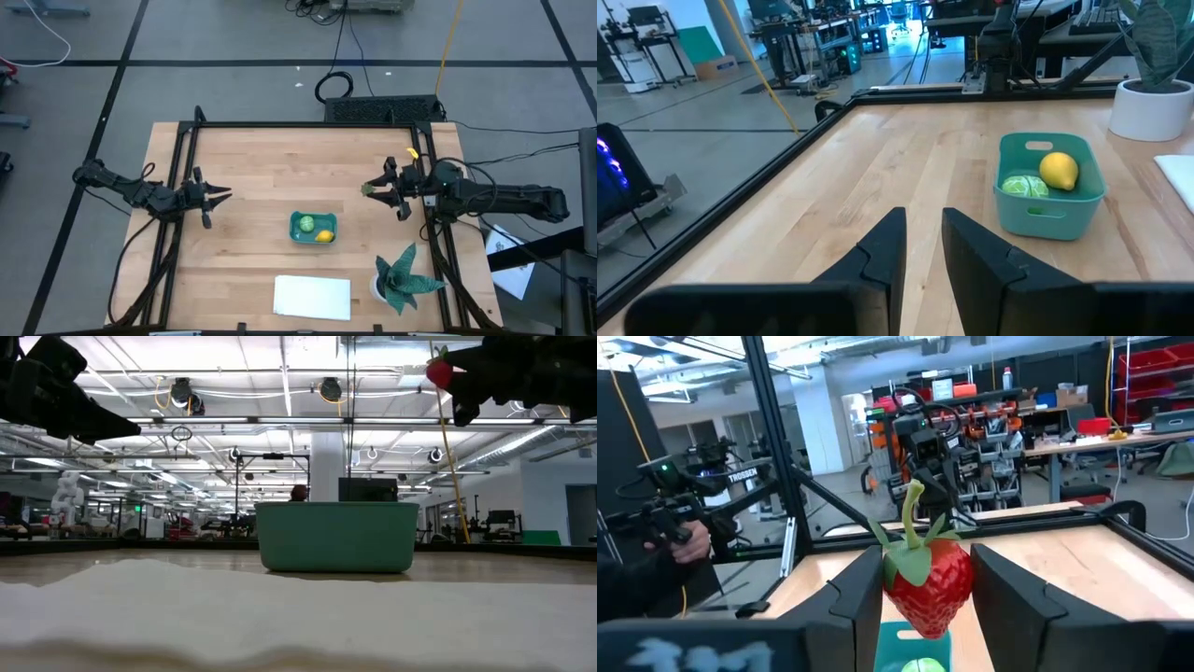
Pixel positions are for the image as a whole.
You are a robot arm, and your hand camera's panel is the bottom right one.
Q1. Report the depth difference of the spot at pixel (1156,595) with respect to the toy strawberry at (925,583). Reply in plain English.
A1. The spot at pixel (1156,595) sits deeper in the scene than the toy strawberry at (925,583), by 1.1 ft.

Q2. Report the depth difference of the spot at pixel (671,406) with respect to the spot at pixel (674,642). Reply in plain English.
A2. The spot at pixel (671,406) sits deeper in the scene than the spot at pixel (674,642), by 14.3 ft.

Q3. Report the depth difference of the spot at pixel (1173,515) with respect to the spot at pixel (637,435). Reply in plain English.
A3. The spot at pixel (1173,515) sits deeper in the scene than the spot at pixel (637,435), by 1.9 ft.

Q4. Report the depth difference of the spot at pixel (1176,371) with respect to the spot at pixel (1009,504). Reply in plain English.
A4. The spot at pixel (1176,371) sits deeper in the scene than the spot at pixel (1009,504), by 2.9 ft.

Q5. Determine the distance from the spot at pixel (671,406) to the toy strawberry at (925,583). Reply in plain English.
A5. A straight line from the spot at pixel (671,406) to the toy strawberry at (925,583) would be 18.5 ft long.

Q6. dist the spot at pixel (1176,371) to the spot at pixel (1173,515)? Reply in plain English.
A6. Measured point to point, the spot at pixel (1176,371) and the spot at pixel (1173,515) are 5.6 ft apart.

